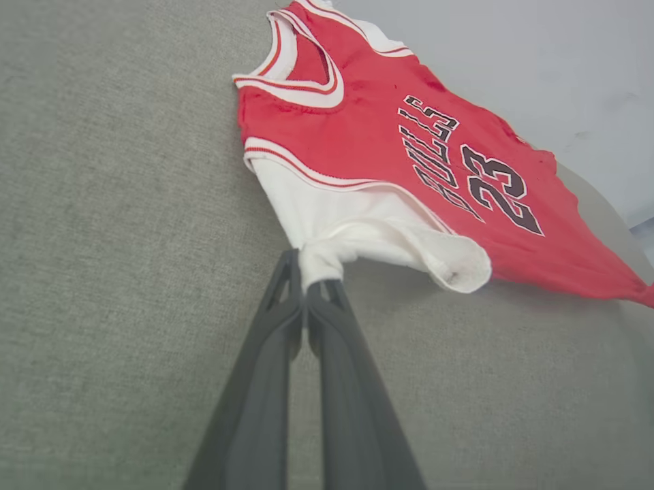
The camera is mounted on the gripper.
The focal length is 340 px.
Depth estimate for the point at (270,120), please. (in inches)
8.8 inches
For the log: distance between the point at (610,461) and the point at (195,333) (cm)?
35.2 centimeters
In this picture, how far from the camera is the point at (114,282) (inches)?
5.9 inches
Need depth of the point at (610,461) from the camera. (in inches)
10.8 inches
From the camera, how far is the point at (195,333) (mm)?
158 millimeters
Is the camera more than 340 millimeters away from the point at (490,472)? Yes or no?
No
